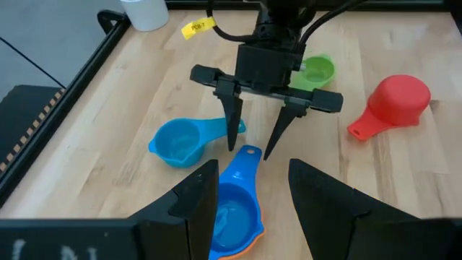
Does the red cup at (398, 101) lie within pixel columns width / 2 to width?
yes
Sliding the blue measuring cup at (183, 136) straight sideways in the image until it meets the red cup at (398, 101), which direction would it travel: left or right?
right
